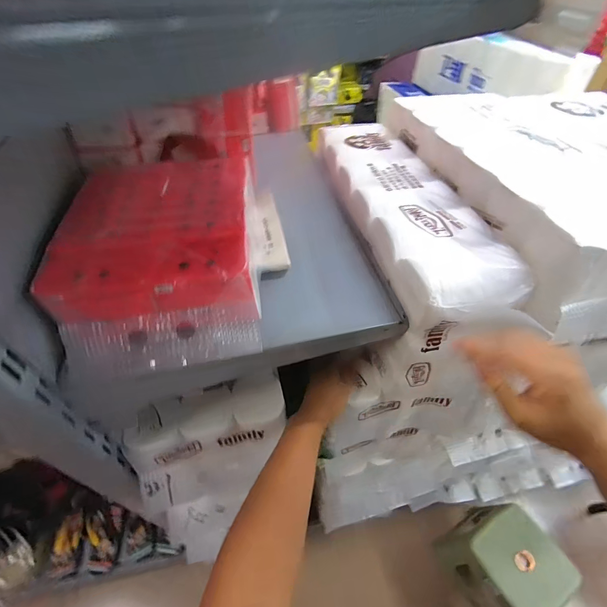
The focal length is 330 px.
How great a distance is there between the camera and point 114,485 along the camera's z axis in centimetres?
52.8

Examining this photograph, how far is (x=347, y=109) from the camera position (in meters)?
2.029

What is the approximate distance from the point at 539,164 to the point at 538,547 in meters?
1.080

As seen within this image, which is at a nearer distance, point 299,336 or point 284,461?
point 299,336

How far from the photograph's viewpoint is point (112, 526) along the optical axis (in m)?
1.114

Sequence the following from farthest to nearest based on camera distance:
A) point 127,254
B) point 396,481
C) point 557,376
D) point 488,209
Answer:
point 396,481 > point 488,209 > point 127,254 > point 557,376

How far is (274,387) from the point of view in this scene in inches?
20.81

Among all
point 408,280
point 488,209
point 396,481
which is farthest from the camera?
point 396,481

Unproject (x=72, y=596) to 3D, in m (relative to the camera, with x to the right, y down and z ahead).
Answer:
(-0.760, 0.965, 1.085)

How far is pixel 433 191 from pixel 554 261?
19.4 centimetres

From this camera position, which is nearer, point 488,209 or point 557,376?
point 557,376

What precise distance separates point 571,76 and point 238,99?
27.09 inches

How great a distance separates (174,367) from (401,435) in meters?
0.489

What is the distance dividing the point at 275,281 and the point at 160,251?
0.463ft

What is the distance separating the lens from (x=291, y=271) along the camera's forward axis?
1.437 feet

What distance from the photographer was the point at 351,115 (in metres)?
2.039

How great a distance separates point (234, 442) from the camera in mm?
500

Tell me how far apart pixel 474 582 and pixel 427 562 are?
14.1 centimetres

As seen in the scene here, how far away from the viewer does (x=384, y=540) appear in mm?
1141

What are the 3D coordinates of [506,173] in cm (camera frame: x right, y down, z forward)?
(29.8, -19.1, 48.4)

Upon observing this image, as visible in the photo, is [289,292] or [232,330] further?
[289,292]

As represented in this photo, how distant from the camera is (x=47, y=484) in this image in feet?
2.801

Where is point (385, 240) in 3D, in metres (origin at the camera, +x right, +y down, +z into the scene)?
(0.106, -0.082, 0.427)
